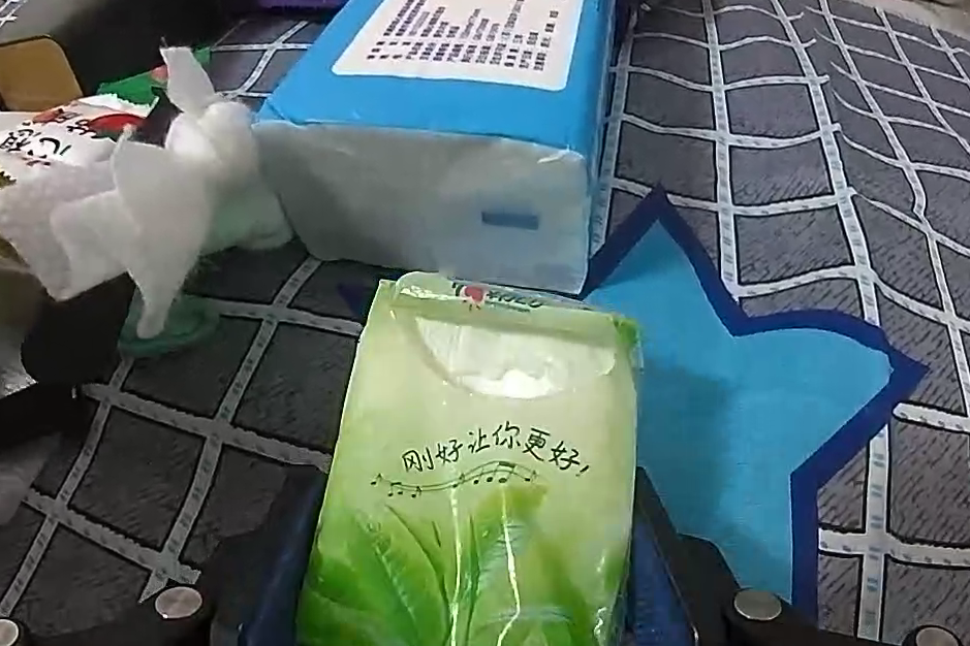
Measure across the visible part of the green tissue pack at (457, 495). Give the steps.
Physical size: about 5.1 cm
Edge pixels: (330, 470), (630, 531)
Apparent size = sqrt((630 - 330)^2 + (531 - 470)^2) = 306 px
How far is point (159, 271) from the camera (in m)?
0.119
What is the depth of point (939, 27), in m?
0.301
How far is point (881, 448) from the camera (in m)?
0.134
